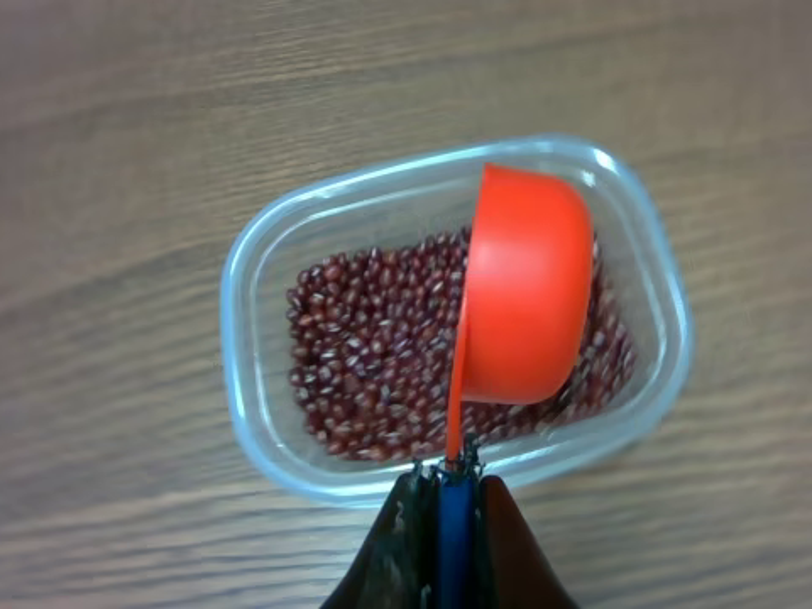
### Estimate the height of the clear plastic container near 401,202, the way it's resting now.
7.5 cm

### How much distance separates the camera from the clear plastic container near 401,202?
21.5 cm

